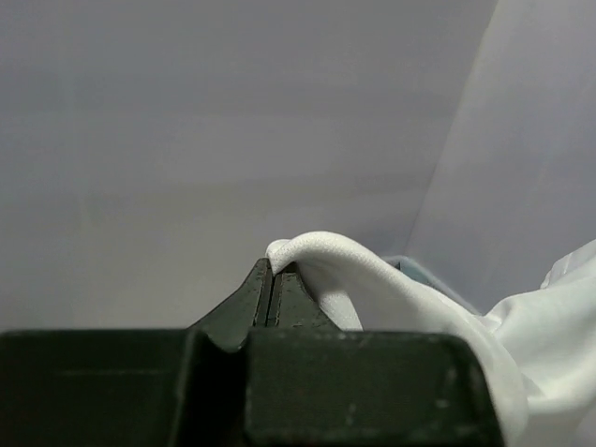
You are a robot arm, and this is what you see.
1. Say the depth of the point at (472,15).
0.773 metres
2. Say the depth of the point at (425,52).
0.756 metres
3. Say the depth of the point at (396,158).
0.880 metres
